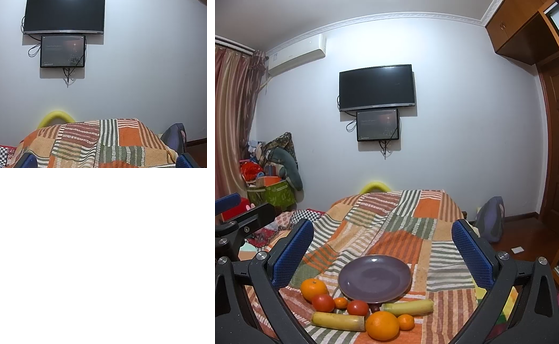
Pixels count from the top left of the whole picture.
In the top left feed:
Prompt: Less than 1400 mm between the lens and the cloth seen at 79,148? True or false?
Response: true

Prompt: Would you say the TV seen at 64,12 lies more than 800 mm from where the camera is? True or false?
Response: true

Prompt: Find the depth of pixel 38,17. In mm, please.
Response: 1331

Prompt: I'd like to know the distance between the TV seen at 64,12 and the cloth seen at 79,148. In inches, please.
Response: 46.8

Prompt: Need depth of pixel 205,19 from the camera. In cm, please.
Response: 179.3

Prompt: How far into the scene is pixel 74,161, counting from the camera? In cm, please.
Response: 59.8

